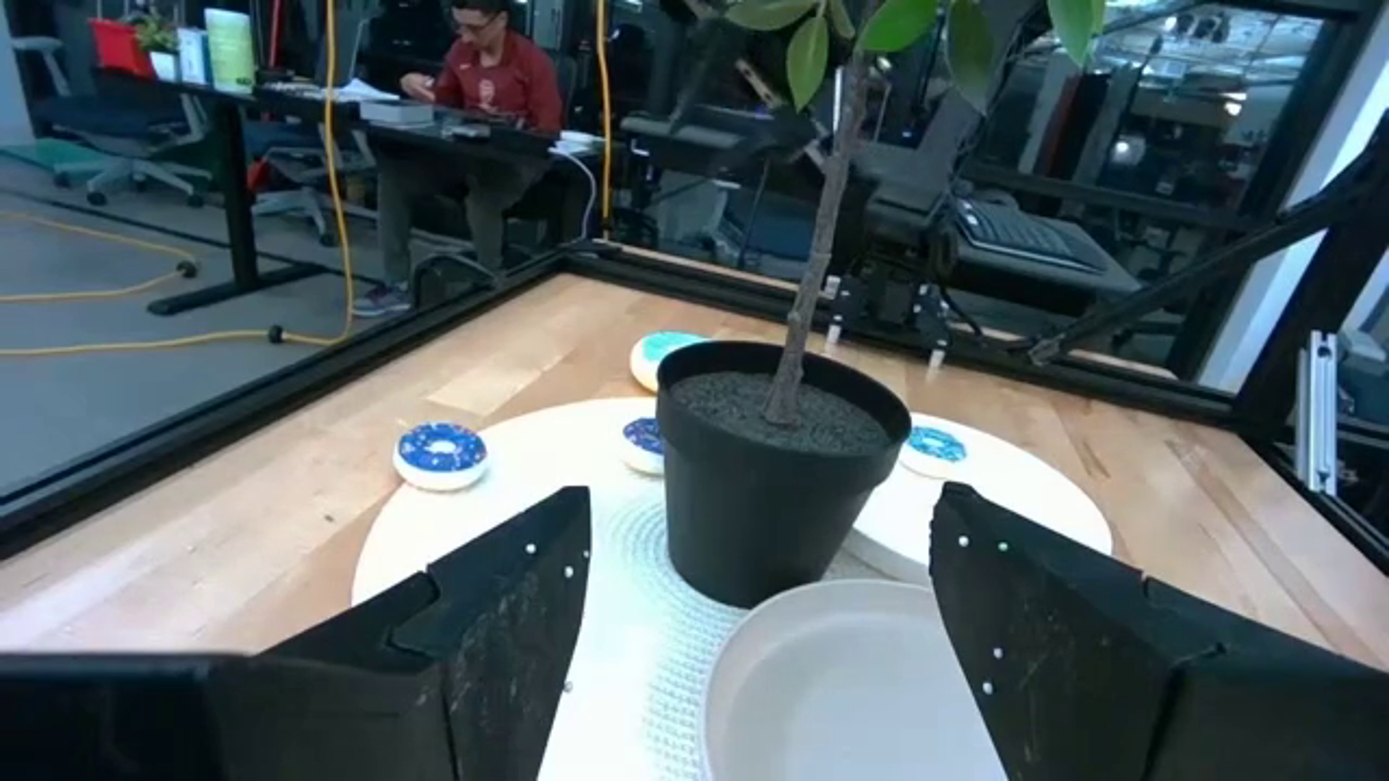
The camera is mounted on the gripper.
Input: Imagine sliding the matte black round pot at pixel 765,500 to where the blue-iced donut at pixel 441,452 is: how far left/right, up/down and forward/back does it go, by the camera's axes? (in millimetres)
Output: left 171; up 14; forward 87
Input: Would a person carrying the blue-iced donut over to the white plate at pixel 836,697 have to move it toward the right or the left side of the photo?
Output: right
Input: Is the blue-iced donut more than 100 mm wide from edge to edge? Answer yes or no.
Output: No
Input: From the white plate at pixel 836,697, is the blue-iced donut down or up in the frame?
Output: up
